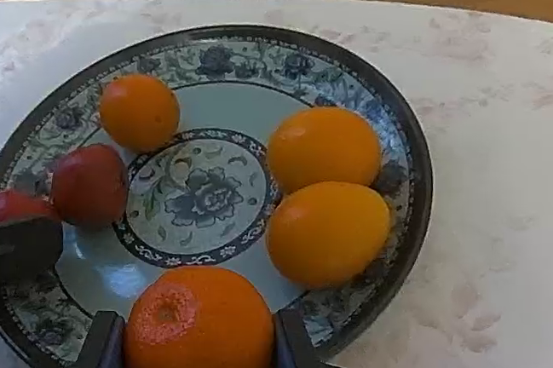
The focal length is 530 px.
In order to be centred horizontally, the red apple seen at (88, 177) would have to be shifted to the right.
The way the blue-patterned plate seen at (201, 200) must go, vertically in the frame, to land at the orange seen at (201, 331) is down.
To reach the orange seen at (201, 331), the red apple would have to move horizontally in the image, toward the right.
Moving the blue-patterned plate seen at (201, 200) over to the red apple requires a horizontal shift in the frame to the left.
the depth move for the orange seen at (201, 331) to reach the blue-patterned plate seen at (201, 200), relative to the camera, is farther
